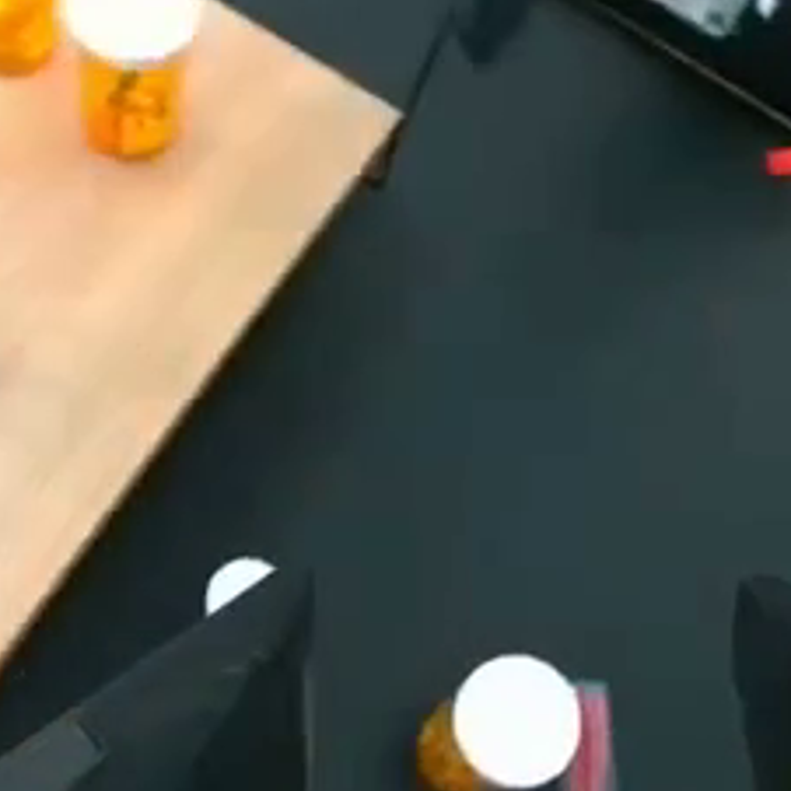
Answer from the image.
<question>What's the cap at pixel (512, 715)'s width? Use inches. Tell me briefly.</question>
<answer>Approximately 1.7 inches.</answer>
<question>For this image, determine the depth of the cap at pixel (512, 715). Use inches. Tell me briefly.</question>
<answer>Roughly 15.2 inches.</answer>
